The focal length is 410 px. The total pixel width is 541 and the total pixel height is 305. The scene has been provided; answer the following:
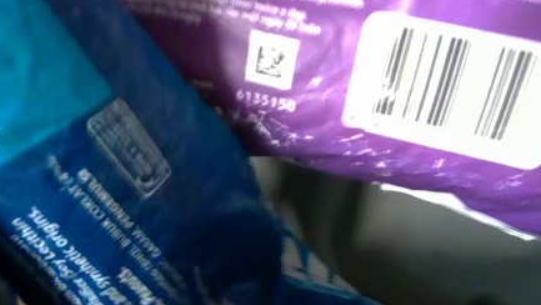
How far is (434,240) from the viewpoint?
0.395ft

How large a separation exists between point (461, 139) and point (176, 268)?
53mm

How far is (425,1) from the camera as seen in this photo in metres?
0.06

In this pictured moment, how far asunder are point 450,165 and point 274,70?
35mm

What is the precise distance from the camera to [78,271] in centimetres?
6.2

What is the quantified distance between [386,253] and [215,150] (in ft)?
0.25

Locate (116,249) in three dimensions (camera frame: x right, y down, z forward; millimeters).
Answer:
(-23, 15, 62)

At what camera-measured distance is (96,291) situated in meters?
0.06

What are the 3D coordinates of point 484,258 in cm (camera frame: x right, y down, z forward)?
(6.4, 3.2, 11.7)

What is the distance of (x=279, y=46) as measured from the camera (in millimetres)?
71

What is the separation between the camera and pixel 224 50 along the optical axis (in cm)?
7.3

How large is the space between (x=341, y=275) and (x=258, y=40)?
8.6 cm

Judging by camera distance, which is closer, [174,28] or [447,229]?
[174,28]

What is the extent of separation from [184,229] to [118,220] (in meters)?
0.01

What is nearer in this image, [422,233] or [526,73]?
[526,73]

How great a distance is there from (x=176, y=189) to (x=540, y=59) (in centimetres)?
6.1

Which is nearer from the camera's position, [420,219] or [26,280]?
[26,280]

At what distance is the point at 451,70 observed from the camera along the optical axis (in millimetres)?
64

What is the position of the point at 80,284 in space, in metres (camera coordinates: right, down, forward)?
(-0.028, 0.020, 0.061)

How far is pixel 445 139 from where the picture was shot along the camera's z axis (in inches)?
2.63

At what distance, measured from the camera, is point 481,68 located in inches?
2.47
